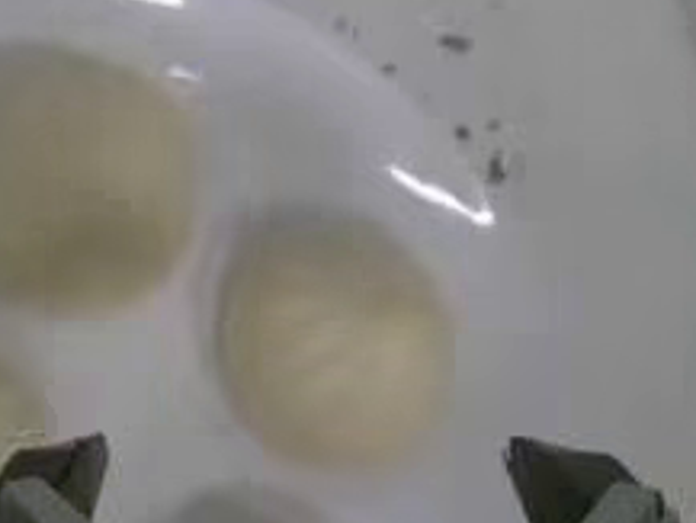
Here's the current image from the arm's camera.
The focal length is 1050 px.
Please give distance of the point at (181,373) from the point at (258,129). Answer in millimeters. approximately 87 mm
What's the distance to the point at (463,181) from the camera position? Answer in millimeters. approximately 381 mm
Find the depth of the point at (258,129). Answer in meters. approximately 0.356 m
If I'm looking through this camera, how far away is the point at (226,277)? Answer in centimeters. approximately 34.3 cm
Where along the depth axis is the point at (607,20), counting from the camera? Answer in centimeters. approximately 45.8 cm
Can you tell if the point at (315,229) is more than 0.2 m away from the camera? yep
